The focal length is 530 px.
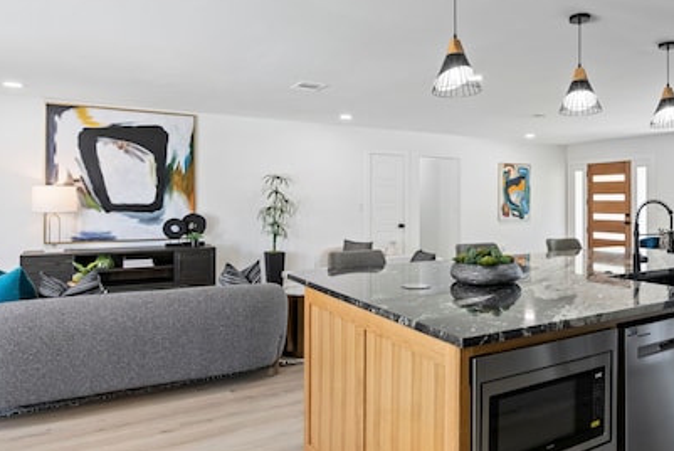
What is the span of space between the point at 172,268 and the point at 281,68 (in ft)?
9.48

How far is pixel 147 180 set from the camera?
6380 mm

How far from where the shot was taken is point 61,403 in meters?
3.58

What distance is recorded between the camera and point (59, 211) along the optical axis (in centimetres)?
561

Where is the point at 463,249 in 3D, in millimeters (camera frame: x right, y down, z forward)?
(963, 180, 3921)

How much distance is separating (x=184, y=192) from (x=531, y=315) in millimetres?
5471

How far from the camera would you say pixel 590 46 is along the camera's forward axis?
3410 millimetres

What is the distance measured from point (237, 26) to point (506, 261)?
7.28 feet

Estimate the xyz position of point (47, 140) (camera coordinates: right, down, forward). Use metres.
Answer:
(-3.06, -0.93, 6.01)

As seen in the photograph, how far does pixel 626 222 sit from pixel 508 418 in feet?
25.9

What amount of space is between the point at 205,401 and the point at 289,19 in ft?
8.05

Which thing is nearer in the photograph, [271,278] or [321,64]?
[321,64]

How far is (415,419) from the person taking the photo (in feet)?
5.62

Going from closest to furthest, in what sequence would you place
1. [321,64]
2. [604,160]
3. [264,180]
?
[321,64], [264,180], [604,160]

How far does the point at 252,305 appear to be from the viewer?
12.1ft

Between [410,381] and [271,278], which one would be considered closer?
[410,381]

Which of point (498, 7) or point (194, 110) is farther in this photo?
point (194, 110)

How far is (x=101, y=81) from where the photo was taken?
4.99 m

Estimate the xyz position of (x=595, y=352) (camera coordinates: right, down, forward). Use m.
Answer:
(0.89, 0.43, 1.74)

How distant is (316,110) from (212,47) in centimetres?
245

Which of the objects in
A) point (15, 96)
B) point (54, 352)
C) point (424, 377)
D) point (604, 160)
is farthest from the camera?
point (604, 160)

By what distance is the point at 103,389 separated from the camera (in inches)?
135

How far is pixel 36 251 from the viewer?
19.0 ft
